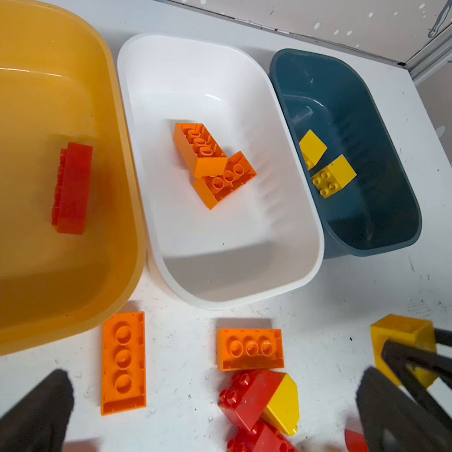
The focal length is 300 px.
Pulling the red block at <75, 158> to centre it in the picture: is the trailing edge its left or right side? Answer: left
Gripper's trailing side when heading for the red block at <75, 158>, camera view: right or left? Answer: right
